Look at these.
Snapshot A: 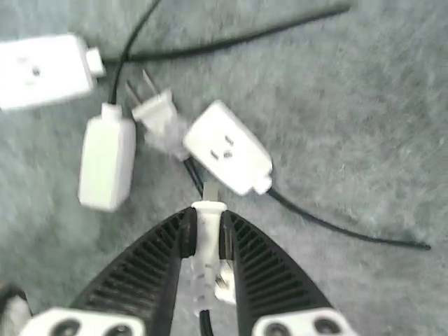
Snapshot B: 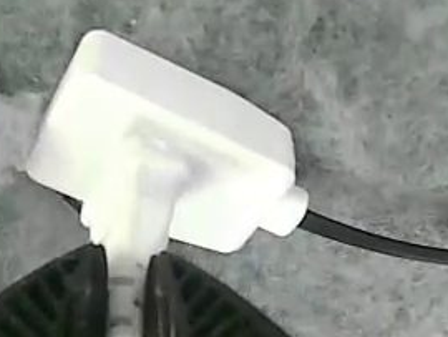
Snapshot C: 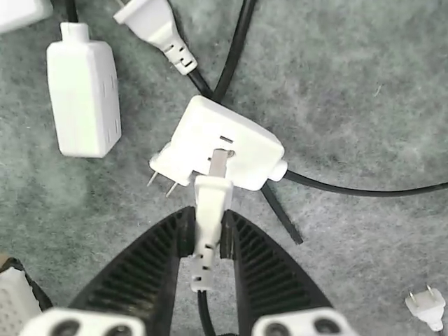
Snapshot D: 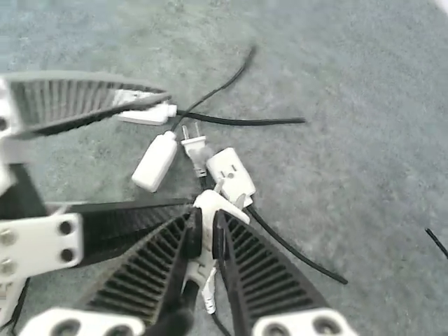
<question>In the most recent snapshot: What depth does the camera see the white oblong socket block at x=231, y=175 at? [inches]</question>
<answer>11.5 in</answer>
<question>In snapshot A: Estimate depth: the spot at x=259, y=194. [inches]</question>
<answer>8.2 in</answer>
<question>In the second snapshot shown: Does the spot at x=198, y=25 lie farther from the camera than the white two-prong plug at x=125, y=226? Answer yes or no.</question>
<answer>Yes</answer>
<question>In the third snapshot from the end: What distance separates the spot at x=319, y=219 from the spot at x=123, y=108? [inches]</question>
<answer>2.6 in</answer>
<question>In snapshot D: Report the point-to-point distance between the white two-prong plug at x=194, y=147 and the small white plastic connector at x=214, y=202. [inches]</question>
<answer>6.9 in</answer>
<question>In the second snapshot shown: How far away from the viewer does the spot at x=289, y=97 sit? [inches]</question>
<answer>6.3 in</answer>
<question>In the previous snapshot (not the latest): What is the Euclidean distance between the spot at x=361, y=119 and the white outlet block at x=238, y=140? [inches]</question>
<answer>2.8 in</answer>
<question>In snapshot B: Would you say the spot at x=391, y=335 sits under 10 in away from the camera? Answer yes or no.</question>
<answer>Yes</answer>
